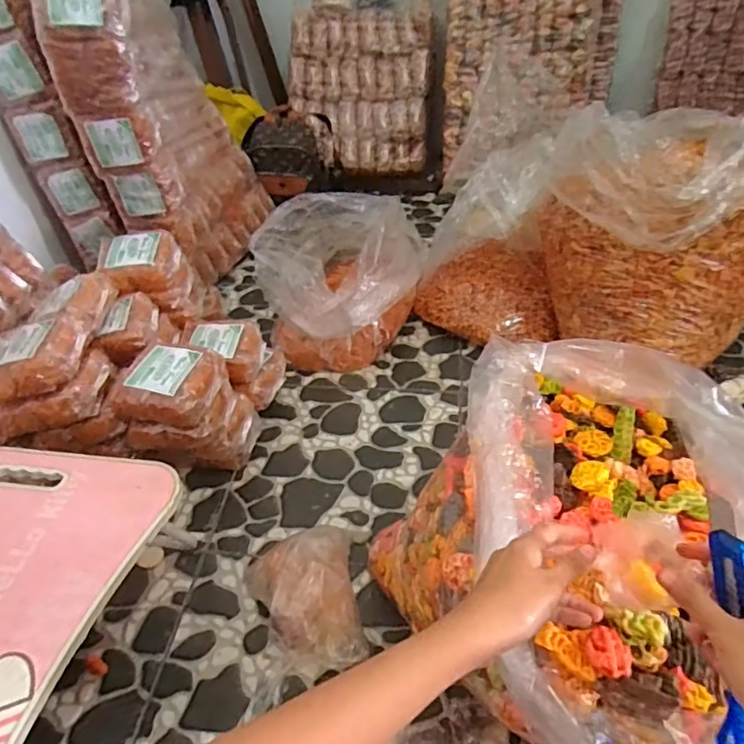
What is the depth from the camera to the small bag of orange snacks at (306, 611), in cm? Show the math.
Edge pixels: (348, 531), (245, 720)
True size across the view ~ 29.2 cm
Size in pixels = sqrt((348 - 245)**2 + (720 - 531)**2) = 215 px
Focal length ~ 570 px
Distance = focal length * true size / size in pixels = 570 * 29.2 / 215 = 77.4 cm
